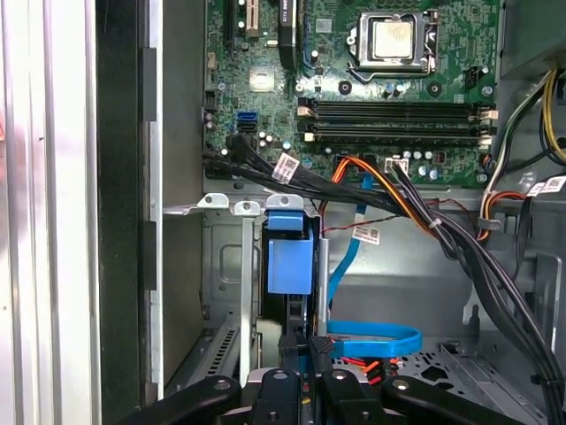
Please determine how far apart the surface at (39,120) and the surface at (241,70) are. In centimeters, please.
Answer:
20.5 centimeters
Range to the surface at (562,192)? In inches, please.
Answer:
8.5 inches
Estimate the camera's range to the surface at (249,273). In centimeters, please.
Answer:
17.4 centimeters
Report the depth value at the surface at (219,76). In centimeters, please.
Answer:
30.4 centimeters
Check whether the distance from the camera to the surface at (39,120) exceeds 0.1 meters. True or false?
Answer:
true
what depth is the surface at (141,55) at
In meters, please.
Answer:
0.152 meters
